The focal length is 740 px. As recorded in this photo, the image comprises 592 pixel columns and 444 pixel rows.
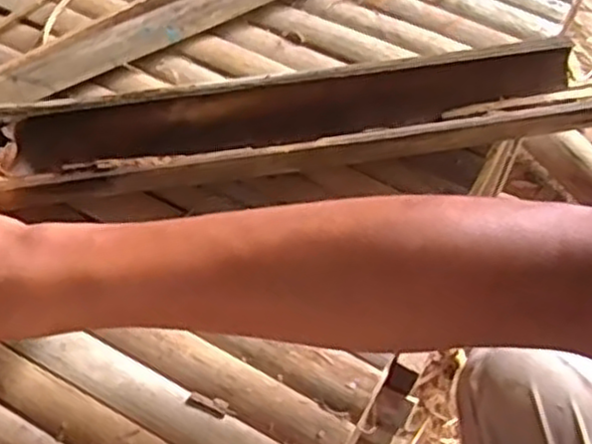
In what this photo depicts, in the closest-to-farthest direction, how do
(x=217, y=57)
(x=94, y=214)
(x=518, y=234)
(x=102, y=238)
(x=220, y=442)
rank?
(x=518, y=234), (x=102, y=238), (x=220, y=442), (x=94, y=214), (x=217, y=57)

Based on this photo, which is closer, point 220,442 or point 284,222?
point 284,222

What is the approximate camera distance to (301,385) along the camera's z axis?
16.51 inches

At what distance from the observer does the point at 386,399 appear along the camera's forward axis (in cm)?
48.0

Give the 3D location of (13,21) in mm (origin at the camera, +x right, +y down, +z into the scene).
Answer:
(-213, -151, 564)

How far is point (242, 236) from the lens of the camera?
34.7cm

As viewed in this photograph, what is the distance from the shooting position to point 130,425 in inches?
16.11

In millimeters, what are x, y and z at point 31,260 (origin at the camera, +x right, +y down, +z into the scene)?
(-125, 18, 352)

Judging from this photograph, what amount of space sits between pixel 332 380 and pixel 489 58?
24.1 centimetres

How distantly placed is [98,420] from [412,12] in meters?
0.372

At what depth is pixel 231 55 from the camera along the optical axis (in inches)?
21.29

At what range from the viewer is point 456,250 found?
1.081ft

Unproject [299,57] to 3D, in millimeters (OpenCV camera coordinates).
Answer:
(3, -121, 547)

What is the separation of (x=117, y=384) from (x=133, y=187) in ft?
0.389

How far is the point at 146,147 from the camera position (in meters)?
0.490

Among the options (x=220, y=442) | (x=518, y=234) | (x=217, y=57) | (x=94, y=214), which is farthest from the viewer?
(x=217, y=57)

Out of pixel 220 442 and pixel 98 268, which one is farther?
pixel 220 442

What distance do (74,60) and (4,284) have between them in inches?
8.85

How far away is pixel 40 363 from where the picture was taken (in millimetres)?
427

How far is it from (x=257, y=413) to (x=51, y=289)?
136mm

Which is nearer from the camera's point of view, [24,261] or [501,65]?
[24,261]

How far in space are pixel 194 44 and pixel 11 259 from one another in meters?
0.251

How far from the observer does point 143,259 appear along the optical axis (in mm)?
345
